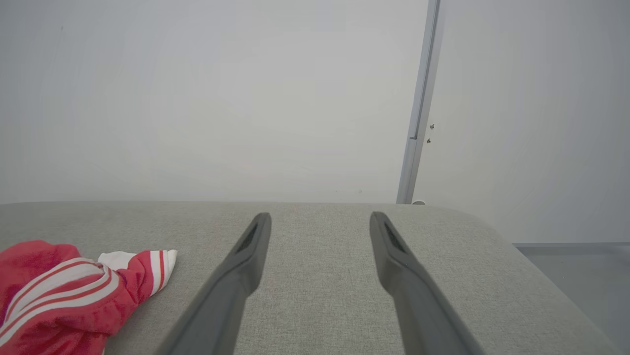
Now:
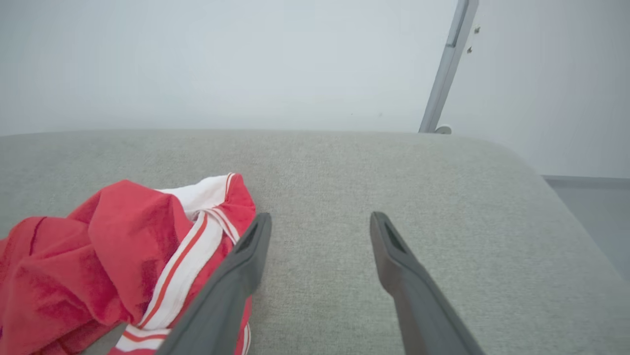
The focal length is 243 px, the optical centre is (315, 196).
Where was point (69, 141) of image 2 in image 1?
[82, 207]
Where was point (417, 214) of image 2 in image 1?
hidden
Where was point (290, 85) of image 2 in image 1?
[284, 167]
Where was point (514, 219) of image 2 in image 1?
[479, 268]
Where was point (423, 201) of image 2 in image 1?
hidden
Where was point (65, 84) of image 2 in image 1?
[86, 162]
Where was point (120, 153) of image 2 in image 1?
[129, 217]
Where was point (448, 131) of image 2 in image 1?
[421, 204]
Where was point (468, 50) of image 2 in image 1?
[428, 141]
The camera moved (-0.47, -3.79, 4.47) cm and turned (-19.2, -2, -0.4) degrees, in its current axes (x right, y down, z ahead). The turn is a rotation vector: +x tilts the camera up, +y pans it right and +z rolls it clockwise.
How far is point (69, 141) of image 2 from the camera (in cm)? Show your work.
Same point in image 1: (82, 207)
Lens distortion: too large to triangulate
Depth by eye ≈ 40.3 cm
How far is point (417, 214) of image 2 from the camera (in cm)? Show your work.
Same point in image 1: hidden, so can't triangulate
Depth by eye ≈ 27.6 cm
